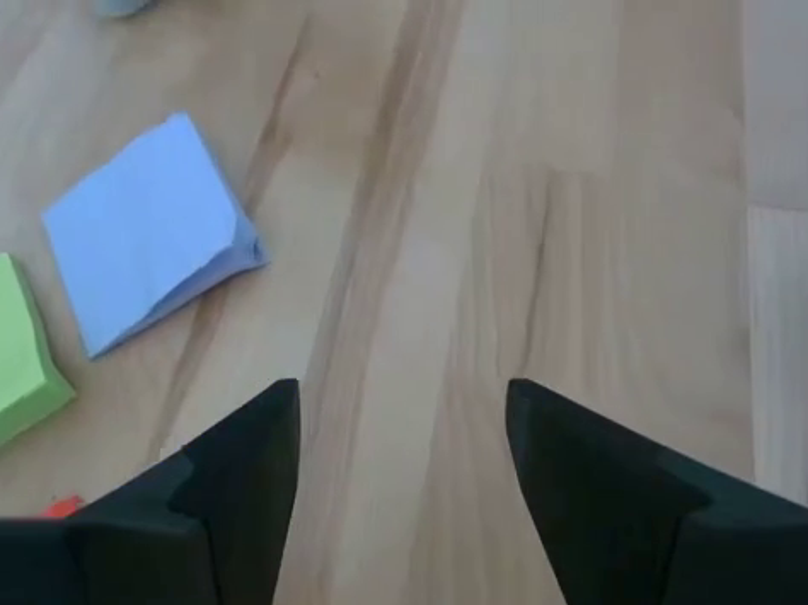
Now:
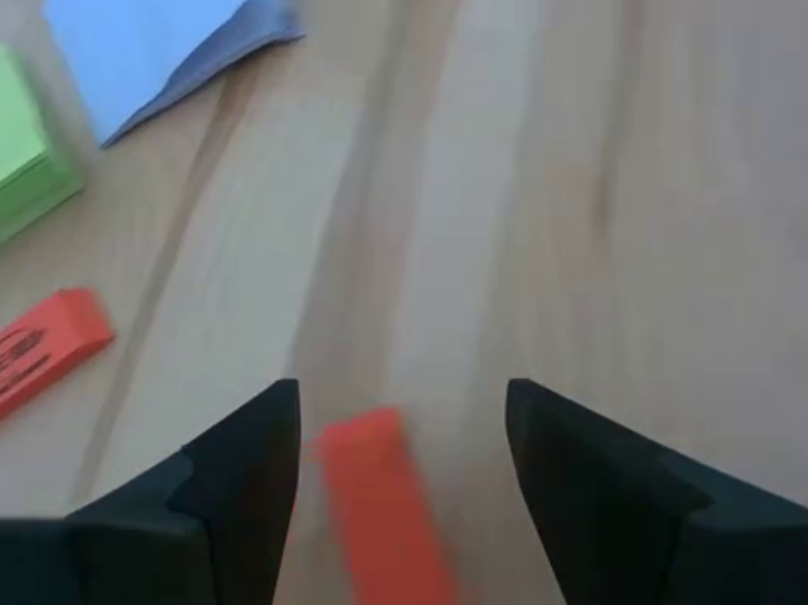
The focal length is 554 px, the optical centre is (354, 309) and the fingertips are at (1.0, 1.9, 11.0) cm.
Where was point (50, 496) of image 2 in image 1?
out of view
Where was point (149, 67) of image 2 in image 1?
[136, 291]
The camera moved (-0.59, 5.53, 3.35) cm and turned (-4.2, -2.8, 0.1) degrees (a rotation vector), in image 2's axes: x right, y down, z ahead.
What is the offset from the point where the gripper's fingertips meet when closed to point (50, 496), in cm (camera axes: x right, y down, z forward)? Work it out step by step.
Match in image 1: out of view, so can't triangulate
Estimated depth ~ 14.1 cm
Right of the camera = (x - centre x) * depth / focal length = (50 - 354) * 14.1 / 554 = -7.7 cm
Down from the camera = (y - centre y) * depth / focal length = (496 - 309) * 14.1 / 554 = 4.8 cm
Offset = (right, down, depth) - fingertips = (-7.7, 4.8, 14.1) - (1.0, 1.9, 11.0) = (-8.7, 2.9, 3.1) cm
Would the fingertips close on that exact spot? no
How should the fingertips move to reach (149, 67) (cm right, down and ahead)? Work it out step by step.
Match in image 1: (136, 291)
Lens distortion: small
With the camera's turn undone = (136, 291) rotated by (4.2, 2.8, -0.1) degrees = (166, 251)
Disparity in y = 251 - 67 = 184 px
Pixels from centre = 251 - 309 = -58 px
Depth = (focal length * move down - pixels from centre * move ahead) / disparity = (554 * 5.53 - (-58) * 3.35) / 184 = (3063.62 - (-194.3)) / 184 = 3257.92 / 184 = 17.7 cm
Right of the camera = (x - centre x) * depth / focal length = (149 - 354) * 17.7 / 554 = -6.5 cm
Down from the camera = (y - centre y) * depth / focal length = (67 - 309) * 17.7 / 554 = -7.7 cm
Offset = (right, down, depth) - fingertips = (-6.5, -7.7, 17.7) - (1.0, 1.9, 11.0) = (-7.5, -9.6, 6.7) cm
Would the fingertips close on that exact spot? no
